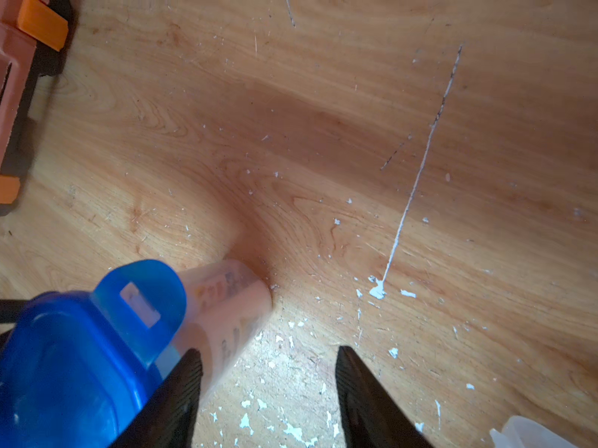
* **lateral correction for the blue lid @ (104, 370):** Left 6.6 cm.
